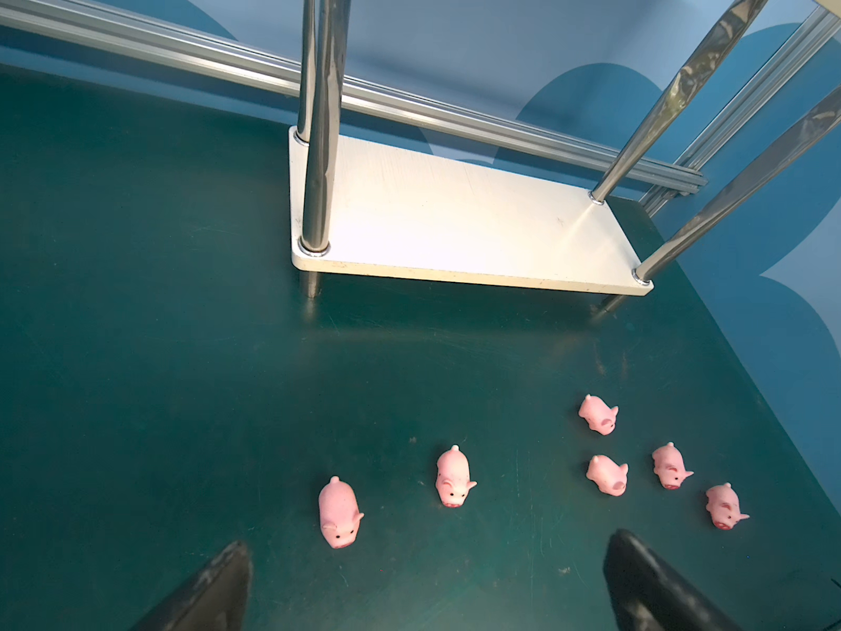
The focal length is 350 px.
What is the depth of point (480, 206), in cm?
46.1
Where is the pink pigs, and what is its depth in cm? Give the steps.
Position in the image: (340, 513)
Edge pixels: (320, 520), (357, 504)
Size in pixels = √((357 − 320)² + (520 − 504)²) = 40 px
Physical size ≈ 3.0 cm
Distance = focal length × physical size / size in pixels = 350 × 3.0 / 40 = 26.2 cm
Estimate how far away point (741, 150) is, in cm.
65.5
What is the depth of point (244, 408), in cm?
31.3
